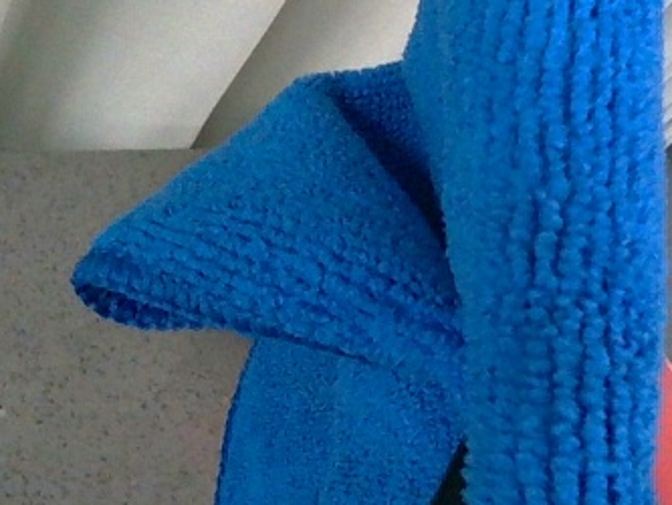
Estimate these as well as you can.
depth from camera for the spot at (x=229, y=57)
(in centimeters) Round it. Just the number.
53
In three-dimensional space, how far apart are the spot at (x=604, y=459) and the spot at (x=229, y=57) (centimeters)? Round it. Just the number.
50
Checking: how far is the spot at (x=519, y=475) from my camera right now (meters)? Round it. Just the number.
0.06
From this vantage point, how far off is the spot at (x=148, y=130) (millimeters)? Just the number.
559
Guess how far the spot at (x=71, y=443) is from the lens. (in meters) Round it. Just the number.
0.40
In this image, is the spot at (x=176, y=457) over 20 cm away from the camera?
Yes
